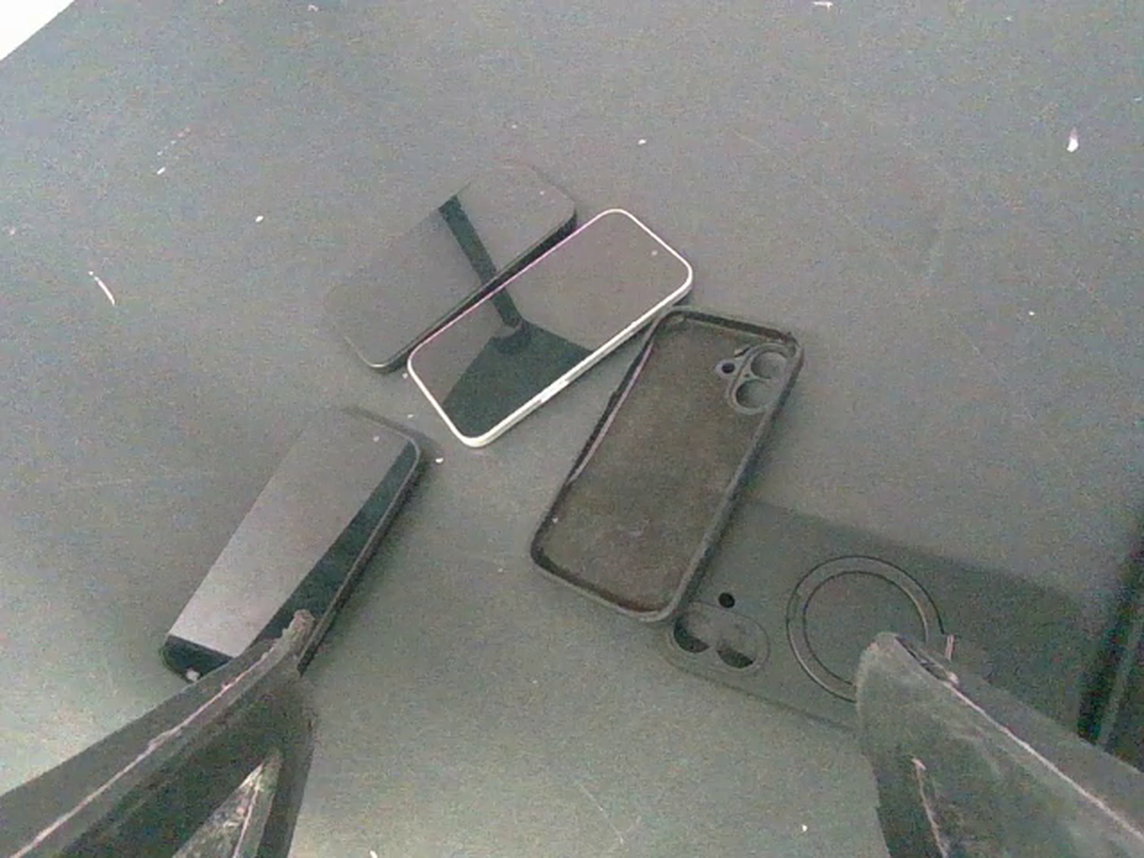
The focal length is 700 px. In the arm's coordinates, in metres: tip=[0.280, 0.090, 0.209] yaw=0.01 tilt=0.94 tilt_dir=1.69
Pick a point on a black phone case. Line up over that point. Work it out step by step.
Black phone case: at (633, 522)
Spot straight below the gripper: (657, 751)
Offset right in the image ≈ -0.006 m
Offset up in the image ≈ 0.094 m
Image right, in the arm's axes = (cos(yaw), sin(yaw)) = (cos(0.01), sin(0.01)) = (1.000, 0.010)
Image up, in the arm's axes = (-sin(yaw), cos(yaw)) = (-0.010, 1.000)
Move = offset right × image right + offset up × image up = -0.006 × (1.000, 0.010) + 0.094 × (-0.010, 1.000) = (-0.007, 0.094) m
New position = tip + move = (0.280, 0.090) + (-0.007, 0.094) = (0.273, 0.184) m
Distance to move = √((-0.007)² + 0.094²) = 0.094 m
Lined up to begin with (within 0.02 m)? 0.094 ≥ 0.02, so no
